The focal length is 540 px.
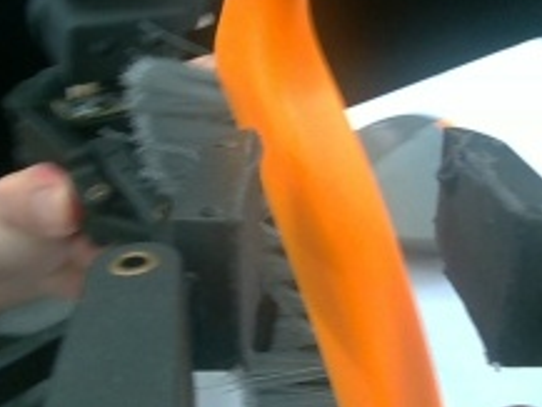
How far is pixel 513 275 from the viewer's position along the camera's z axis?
7.4cm

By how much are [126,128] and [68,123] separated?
0.064 ft

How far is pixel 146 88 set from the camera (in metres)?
0.20

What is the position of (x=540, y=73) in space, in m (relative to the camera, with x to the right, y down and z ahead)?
(0.260, -0.125, 0.499)

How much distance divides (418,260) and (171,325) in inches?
12.34

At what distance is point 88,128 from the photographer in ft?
0.66

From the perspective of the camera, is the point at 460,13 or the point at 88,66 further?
the point at 460,13

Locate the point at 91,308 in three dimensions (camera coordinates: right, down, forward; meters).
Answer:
(-0.020, 0.012, 0.064)

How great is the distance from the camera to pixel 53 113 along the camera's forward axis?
201 mm

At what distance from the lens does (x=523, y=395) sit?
0.853ft

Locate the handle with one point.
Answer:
(308,168)

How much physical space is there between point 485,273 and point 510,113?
42.5 centimetres

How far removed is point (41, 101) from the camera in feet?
0.67

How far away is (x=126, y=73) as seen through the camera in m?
0.21

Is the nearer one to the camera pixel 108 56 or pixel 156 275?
pixel 156 275

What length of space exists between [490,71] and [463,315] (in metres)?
0.32

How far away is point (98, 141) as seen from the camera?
0.640 feet

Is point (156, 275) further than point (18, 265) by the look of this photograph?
No
